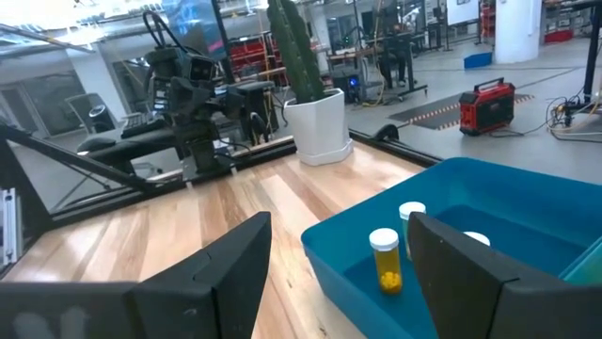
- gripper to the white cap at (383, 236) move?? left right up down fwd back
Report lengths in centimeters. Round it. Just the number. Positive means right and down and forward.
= (6, 10, 15)
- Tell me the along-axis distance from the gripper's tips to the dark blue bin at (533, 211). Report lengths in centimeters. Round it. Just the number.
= 21
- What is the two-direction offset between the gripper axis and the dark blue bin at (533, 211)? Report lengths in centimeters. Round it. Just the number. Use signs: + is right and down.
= (25, 11)
